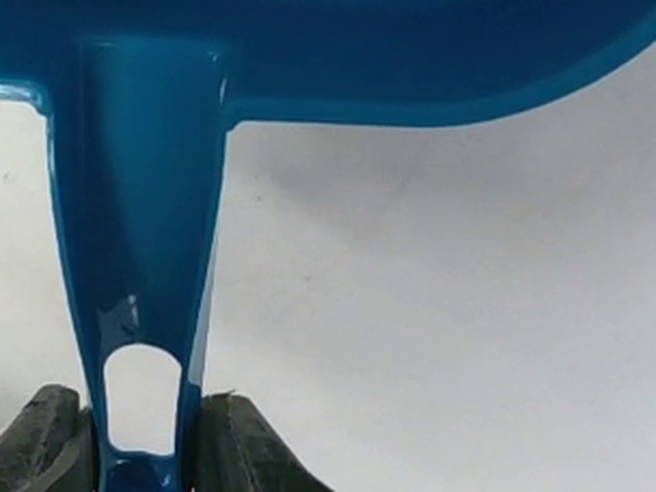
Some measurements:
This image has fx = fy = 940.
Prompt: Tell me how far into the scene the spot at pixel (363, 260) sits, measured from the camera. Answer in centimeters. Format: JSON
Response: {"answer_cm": 21}

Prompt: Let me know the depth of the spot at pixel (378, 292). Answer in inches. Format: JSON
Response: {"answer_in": 9}

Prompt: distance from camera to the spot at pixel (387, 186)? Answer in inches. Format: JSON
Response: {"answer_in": 8}

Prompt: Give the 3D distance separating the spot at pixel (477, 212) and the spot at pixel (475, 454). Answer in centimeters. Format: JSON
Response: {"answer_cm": 11}

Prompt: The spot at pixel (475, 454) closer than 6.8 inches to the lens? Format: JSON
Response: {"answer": false}

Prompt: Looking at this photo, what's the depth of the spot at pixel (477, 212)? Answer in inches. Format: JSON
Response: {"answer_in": 8}

